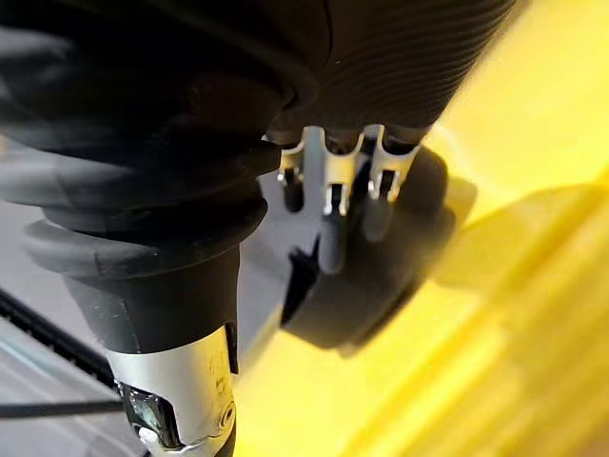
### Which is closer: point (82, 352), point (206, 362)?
point (206, 362)

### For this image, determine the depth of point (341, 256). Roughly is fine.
6 inches

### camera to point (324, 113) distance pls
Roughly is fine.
3 inches

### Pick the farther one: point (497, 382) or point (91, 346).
point (91, 346)

